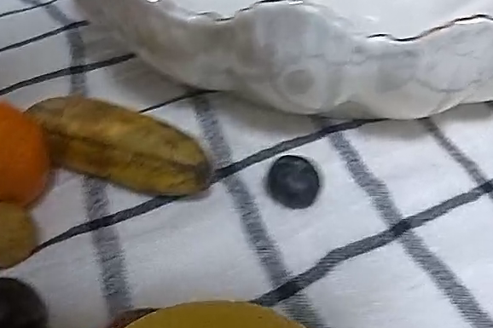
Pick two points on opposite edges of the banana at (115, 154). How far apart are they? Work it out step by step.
True size ≈ 2.8 cm
Edge pixels: (107, 181), (131, 109)
Apparent size = sqrt((131 - 107)^2 + (181 - 109)^2) = 76 px
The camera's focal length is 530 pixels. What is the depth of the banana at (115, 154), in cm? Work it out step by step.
Distance = focal length * true size / apparent size = 530 * 2.8 / 76 = 19.5 cm
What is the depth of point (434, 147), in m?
0.215
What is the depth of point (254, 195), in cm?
19.6
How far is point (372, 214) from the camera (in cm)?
18.8
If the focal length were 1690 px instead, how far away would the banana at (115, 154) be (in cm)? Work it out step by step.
Distance = focal length * true size / apparent size = 1690 * 2.8 / 76 = 62.3 cm
